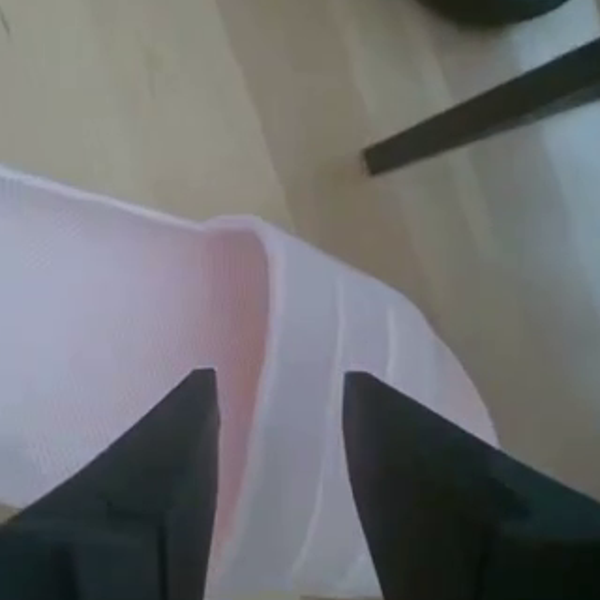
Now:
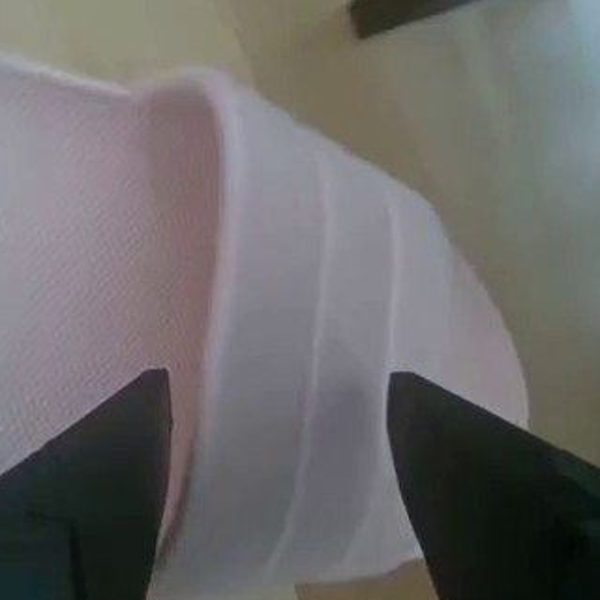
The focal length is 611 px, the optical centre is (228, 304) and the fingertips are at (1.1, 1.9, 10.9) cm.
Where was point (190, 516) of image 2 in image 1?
[237, 527]
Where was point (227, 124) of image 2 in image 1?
[275, 263]
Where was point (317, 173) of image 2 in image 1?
[336, 291]
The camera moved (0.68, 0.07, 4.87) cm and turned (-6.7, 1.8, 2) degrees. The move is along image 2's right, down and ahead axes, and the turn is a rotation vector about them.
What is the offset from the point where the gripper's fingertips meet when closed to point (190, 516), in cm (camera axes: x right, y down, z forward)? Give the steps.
Match in image 1: (237, 527)
Lens distortion: small
Without the rotation = (237, 527) rotated by (6.7, -1.8, -2) degrees = (224, 449)
Disparity in y = 449 - 516 = -67 px
Pixels from centre = 449 - 304 = 145 px
Depth = (focal length * move down - pixels from centre * move ahead) / disparity = (611 * 0.07 - 145 * 4.87) / (-67) = (42.77 - 706.15) / (-67) = -663.38 / (-67) = 9.9 cm
Right of the camera = (x - centre x) * depth / focal length = (190 - 228) * 9.9 / 611 = -0.6 cm
Down from the camera = (y - centre y) * depth / focal length = (516 - 304) * 9.9 / 611 = 3.4 cm
From the fingertips = (right, down, depth) - fingertips = (-0.6, 3.4, 9.9) - (1.1, 1.9, 10.9) = (-1.7, 1.5, -1.0) cm
Is that point where the fingertips would close? maybe
